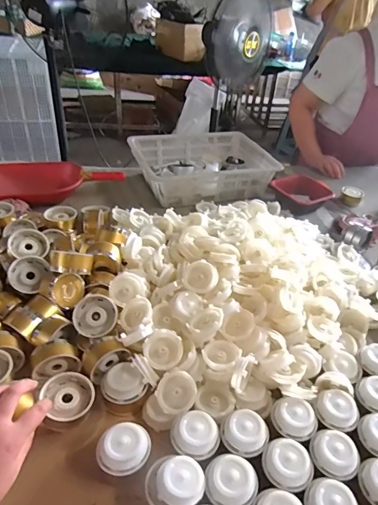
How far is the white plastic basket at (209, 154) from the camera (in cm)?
113.2
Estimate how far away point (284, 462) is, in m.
0.486
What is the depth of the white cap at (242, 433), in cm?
52.3
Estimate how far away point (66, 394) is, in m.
0.502
